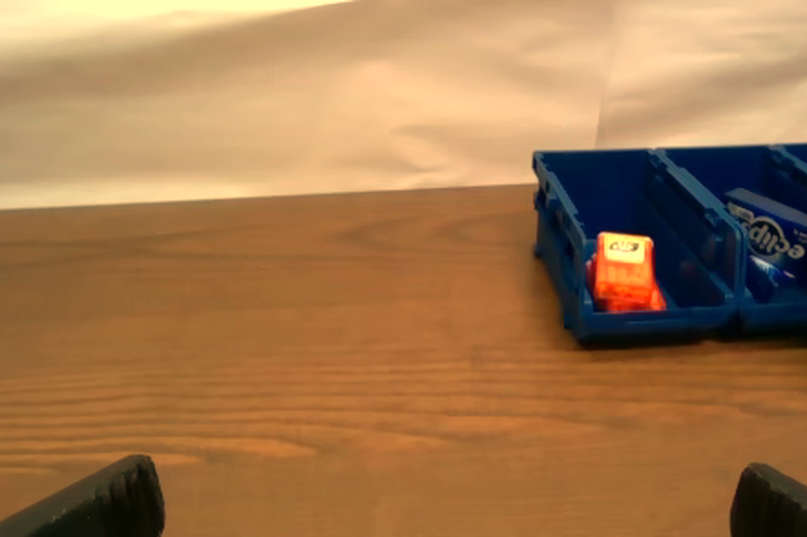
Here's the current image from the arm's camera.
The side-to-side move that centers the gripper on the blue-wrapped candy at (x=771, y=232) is 0.22 m to the right.
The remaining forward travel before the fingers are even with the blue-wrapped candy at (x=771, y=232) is 0.34 m.
